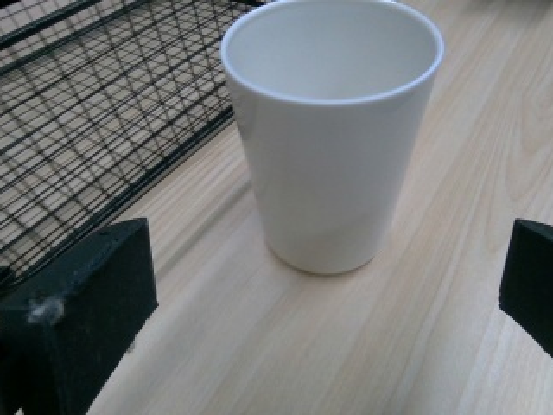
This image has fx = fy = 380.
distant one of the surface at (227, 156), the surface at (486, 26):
the surface at (486, 26)
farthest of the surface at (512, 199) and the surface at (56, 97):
the surface at (56, 97)
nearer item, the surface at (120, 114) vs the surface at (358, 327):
the surface at (358, 327)
